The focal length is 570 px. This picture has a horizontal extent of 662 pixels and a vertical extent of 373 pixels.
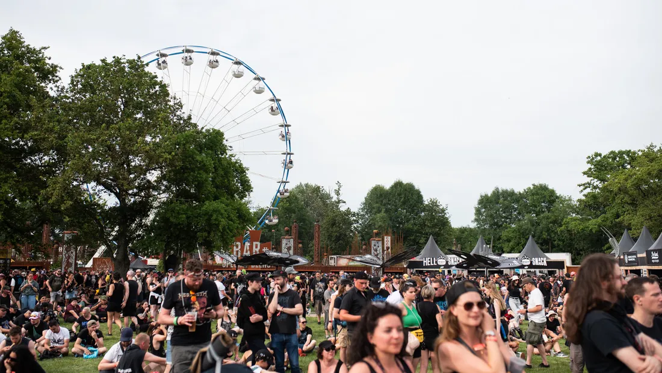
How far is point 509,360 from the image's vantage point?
3156mm

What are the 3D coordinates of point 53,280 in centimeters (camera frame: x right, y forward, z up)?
(-1007, 2064, -341)

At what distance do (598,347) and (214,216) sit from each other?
2892cm

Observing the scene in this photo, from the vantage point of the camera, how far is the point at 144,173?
29297 mm

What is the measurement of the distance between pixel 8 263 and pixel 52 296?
10.0 m

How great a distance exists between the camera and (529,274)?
146ft

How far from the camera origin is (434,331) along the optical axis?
818 centimetres

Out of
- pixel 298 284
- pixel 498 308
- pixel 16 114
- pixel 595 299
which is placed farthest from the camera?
pixel 16 114

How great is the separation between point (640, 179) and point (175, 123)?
37256 millimetres

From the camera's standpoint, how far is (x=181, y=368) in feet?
19.8

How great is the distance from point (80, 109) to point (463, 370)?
2952cm

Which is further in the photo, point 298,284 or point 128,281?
point 298,284

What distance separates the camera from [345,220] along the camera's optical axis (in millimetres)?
67188

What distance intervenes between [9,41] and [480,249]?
37.2 metres

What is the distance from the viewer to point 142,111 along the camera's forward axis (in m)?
31.0

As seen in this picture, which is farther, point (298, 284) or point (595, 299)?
point (298, 284)

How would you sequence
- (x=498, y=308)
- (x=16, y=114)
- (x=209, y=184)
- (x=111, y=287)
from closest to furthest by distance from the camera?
(x=498, y=308), (x=111, y=287), (x=16, y=114), (x=209, y=184)

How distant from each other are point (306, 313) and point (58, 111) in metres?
17.5

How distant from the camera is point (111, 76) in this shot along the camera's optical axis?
100.0ft

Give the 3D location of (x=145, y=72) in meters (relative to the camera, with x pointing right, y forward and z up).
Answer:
(-10.36, 31.78, 6.36)

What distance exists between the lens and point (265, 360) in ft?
26.0

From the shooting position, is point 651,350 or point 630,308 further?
point 630,308

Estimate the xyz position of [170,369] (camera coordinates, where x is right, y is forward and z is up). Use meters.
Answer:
(-1.80, 6.38, -2.05)
